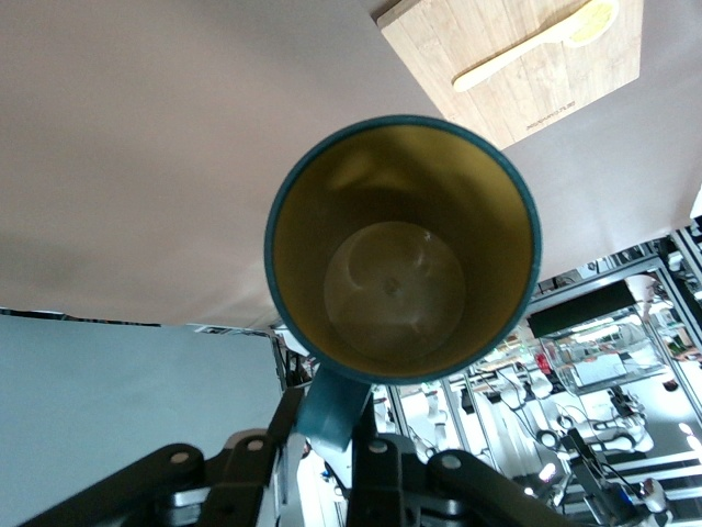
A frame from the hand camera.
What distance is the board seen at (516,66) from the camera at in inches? 19.7 inches
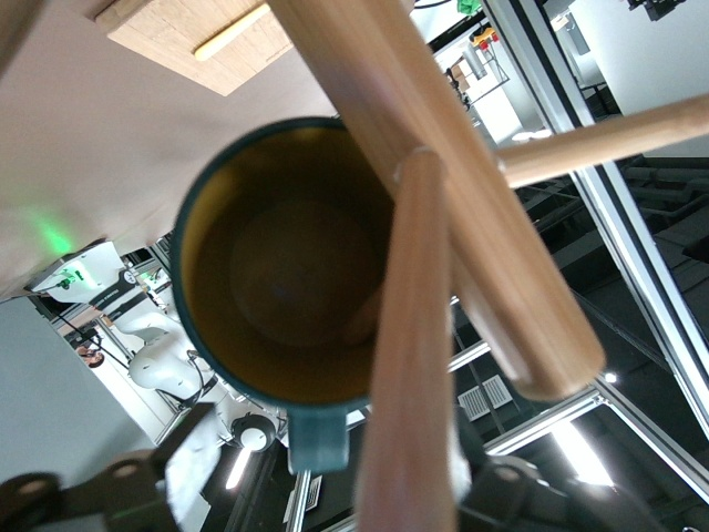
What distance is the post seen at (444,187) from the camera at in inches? 3.4 inches
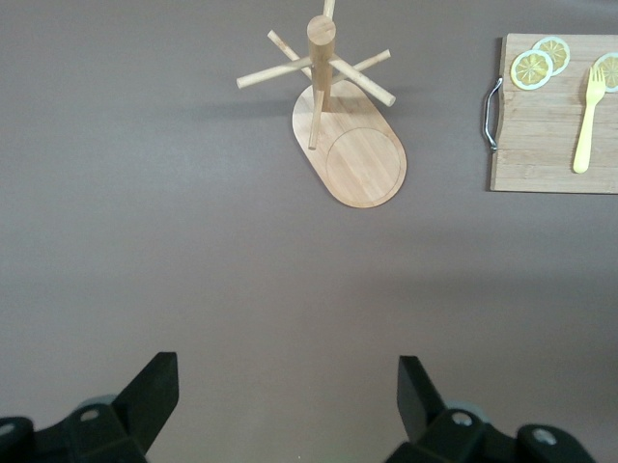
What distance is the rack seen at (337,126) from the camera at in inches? 23.5 inches
